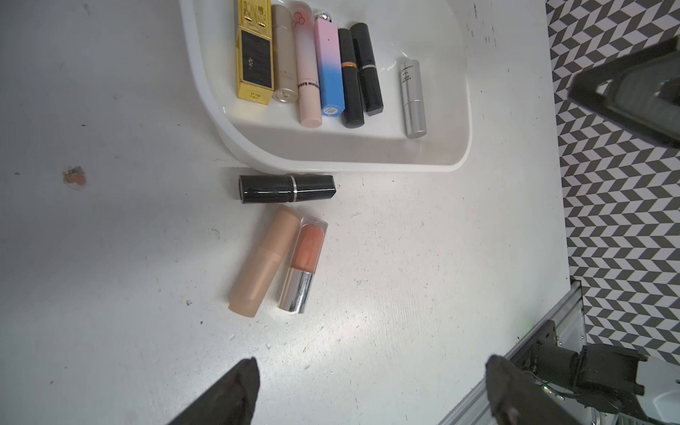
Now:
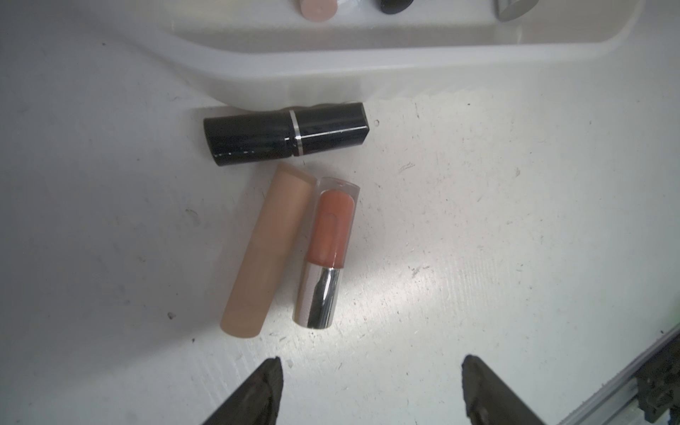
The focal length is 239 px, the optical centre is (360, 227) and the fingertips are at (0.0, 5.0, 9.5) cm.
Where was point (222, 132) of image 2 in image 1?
[252, 184]
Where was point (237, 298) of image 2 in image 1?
[243, 289]
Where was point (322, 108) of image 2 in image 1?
[309, 176]
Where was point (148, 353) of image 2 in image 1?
[166, 330]
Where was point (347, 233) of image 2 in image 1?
[318, 251]
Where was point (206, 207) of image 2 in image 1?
[226, 229]
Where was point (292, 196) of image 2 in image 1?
[287, 225]
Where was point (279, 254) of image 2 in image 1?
[274, 261]
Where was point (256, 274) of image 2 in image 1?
[259, 273]
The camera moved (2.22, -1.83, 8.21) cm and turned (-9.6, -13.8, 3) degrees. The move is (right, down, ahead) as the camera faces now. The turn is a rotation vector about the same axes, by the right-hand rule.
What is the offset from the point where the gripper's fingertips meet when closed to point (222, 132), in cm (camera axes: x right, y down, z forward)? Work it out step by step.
Match in image 1: (252, 184)
Lens distortion: small
Corrected for the turn = (252, 184) rotated by (9.6, 13.8, -3) degrees = (310, 150)
Parallax in x = 310 − 222 = 88 px
Pixels from centre = 310 − 360 = -50 px
Depth = (focal length × move right − pixels from centre × move ahead) / parallax = (239 × 2.22 − (-50) × 8.21) / 88 = (530.58 − (-410.5)) / 88 = 941.08 / 88 = 10.7 cm
Right of the camera ≈ -6.2 cm
Down from the camera ≈ -4.0 cm
Offset = (right, down, depth) − fingertips = (-6.2, -4.0, 10.7) − (0.0, 5.0, 9.5) = (-6.2, -9.0, 1.2) cm
Would the fingertips close on that exact spot? no
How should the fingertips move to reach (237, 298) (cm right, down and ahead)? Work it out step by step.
Match in image 1: (243, 289)
Lens distortion: small
Corrected for the turn = (243, 289) rotated by (9.6, 13.8, -3) degrees = (312, 248)
Parallax in x = 312 − 237 = 75 px
Pixels from centre = 312 − 360 = -48 px
Depth = (focal length × move right − pixels from centre × move ahead) / parallax = (239 × 2.22 − (-48) × 8.21) / 75 = (530.58 − (-394.08)) / 75 = 924.66 / 75 = 12.3 cm
Right of the camera ≈ -6.4 cm
Down from the camera ≈ 3.4 cm
Offset = (right, down, depth) − fingertips = (-6.4, 3.4, 12.3) − (0.0, 5.0, 9.5) = (-6.4, -1.6, 2.8) cm
Would the fingertips close on that exact spot? no
